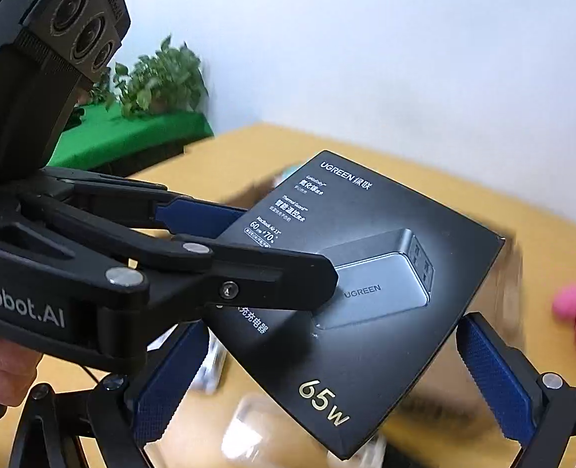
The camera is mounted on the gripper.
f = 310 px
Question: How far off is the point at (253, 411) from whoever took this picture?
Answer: Approx. 27.9 cm.

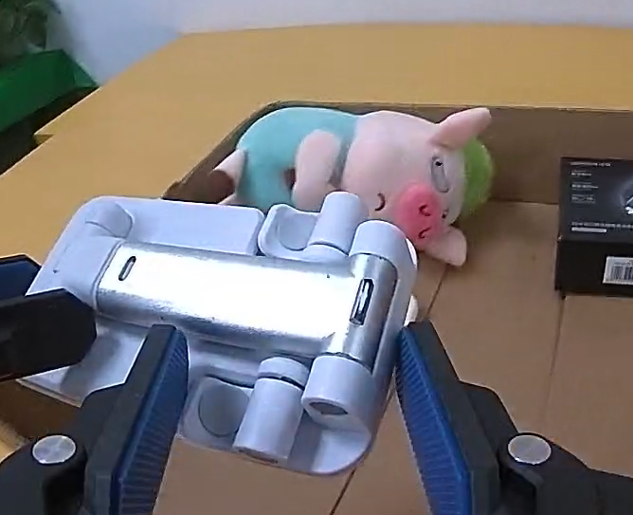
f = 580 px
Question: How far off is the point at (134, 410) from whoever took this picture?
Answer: Approx. 9.2 cm.

